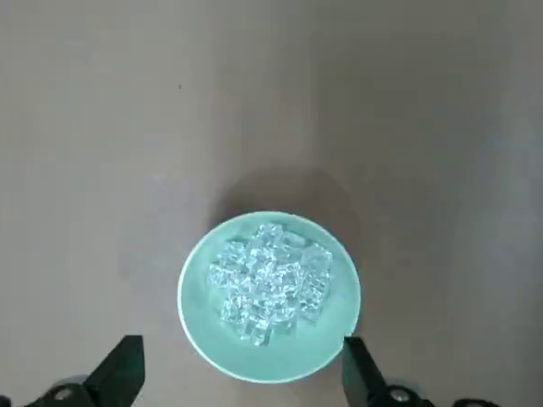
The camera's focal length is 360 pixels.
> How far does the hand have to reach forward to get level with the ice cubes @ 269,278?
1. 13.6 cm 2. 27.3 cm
1. 13.6 cm
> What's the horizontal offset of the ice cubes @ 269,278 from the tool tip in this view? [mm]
10 mm right
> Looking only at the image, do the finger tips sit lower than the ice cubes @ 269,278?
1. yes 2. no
1. yes
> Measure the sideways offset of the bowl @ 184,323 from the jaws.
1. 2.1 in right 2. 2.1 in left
2. 2.1 in left
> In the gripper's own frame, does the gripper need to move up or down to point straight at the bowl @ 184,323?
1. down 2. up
1. down
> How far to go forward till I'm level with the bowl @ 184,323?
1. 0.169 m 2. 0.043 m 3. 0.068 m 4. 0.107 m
4. 0.107 m
